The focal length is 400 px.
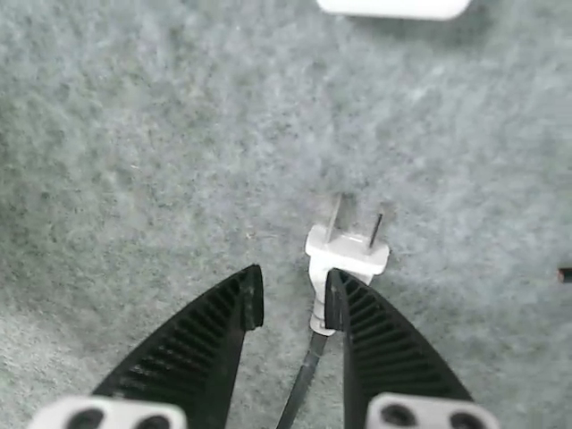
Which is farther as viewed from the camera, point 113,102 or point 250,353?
point 250,353

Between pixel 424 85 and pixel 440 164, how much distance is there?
21mm

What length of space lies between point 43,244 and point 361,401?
139mm

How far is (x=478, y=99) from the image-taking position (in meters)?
0.096

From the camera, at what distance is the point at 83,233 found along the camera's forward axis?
14.9cm

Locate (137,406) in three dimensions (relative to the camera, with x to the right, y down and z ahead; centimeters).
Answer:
(-2.8, 3.5, 7.4)

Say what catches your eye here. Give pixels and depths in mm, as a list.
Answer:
- plug [349,253]: 117 mm
- carpet [135,134]: 126 mm

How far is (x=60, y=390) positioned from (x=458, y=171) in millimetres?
214

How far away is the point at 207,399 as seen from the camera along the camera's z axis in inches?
3.36

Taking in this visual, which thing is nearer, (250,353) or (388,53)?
(388,53)

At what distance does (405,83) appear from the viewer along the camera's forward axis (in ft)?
0.324

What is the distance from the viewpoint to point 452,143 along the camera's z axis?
102 mm

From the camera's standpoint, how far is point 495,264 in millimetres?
113

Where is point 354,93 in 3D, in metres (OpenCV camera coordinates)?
(0.016, -0.031, 0.103)

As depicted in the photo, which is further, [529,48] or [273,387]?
[273,387]

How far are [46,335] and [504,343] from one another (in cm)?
18.9

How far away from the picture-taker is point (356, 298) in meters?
0.105

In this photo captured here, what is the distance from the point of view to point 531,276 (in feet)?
0.367
